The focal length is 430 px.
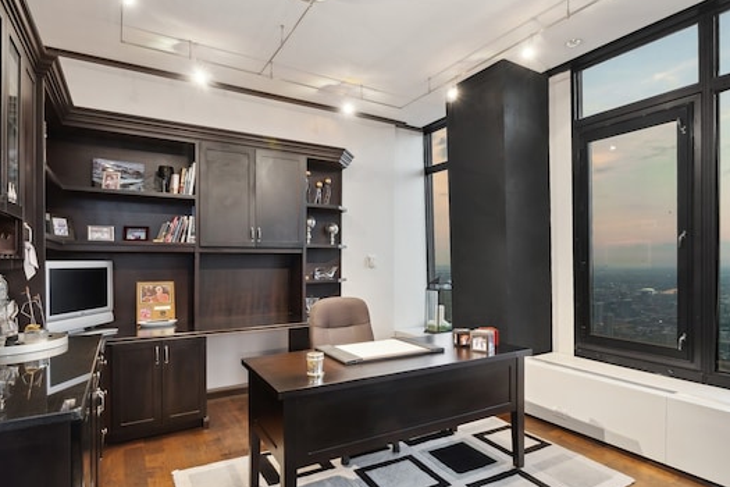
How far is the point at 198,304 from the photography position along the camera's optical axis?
361 cm

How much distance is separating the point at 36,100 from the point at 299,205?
209 cm

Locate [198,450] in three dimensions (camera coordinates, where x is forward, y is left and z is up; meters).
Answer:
(2.95, 1.17, -1.45)

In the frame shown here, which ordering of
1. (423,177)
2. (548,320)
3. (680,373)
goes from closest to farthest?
(680,373) < (548,320) < (423,177)

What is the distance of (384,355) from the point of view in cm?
240

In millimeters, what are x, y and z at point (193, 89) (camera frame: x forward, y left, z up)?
(3899, 1546, 1384)

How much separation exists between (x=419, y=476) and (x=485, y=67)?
3.24 m

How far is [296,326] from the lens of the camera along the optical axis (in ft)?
12.9

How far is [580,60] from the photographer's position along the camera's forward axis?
11.9 ft

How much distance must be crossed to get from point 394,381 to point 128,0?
2.85m

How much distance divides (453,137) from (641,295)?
2.04m

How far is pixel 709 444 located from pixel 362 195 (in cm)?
355

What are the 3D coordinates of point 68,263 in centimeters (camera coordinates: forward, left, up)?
(289, 202, -14)

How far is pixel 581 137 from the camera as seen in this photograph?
11.9 ft

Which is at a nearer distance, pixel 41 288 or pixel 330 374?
pixel 330 374

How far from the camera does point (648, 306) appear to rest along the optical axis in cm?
326

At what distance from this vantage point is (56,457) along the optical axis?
1309 mm

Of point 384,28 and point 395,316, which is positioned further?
point 395,316

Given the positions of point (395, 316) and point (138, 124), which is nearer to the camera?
point (138, 124)

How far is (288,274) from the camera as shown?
4289 mm

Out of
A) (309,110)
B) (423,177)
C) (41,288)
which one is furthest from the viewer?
(423,177)

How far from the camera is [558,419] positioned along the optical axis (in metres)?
3.27

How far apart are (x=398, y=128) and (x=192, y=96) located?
2.35m
